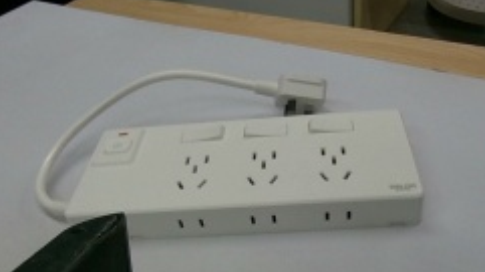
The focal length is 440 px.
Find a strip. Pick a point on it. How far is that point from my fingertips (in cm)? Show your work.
Where the fingertips would meet: at (319, 226), depth ≈ 11.2 cm
Strip: at (262, 176), depth ≈ 26.7 cm
Forward = object depth − fingertip depth = 26.7 − 11.2 = 15.5 cm
Right of the fingertips ≈ -2.2 cm
Down from the fingertips ≈ -2.2 cm
Total distance = √(forward² + right² + down²) = √(15.5² + (-2.2)² + (-2.2)²) = 15.8 cm
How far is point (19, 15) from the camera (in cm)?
57.7
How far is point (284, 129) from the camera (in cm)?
29.6
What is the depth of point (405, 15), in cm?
181.7
